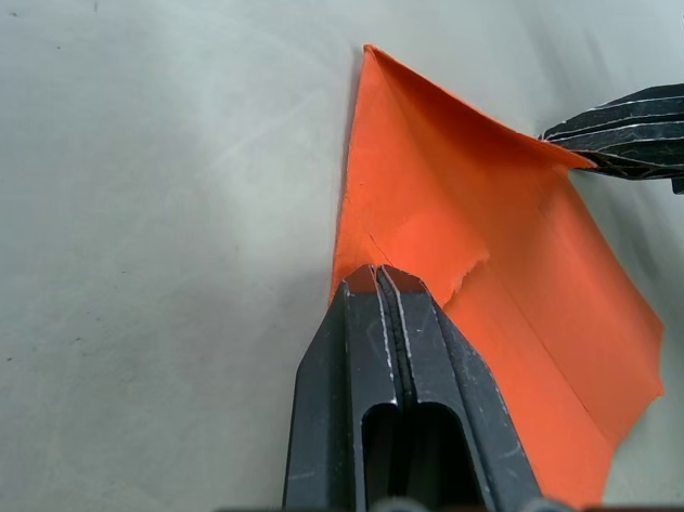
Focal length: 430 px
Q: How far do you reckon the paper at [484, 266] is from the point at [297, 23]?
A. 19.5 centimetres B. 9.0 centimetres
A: B
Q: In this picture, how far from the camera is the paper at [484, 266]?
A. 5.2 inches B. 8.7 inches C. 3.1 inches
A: A
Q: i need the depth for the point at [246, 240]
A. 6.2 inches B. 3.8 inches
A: B
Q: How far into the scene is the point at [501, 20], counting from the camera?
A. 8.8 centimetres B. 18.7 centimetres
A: B
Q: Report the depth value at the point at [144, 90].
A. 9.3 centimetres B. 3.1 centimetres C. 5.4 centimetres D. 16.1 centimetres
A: A
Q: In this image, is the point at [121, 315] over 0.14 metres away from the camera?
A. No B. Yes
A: A
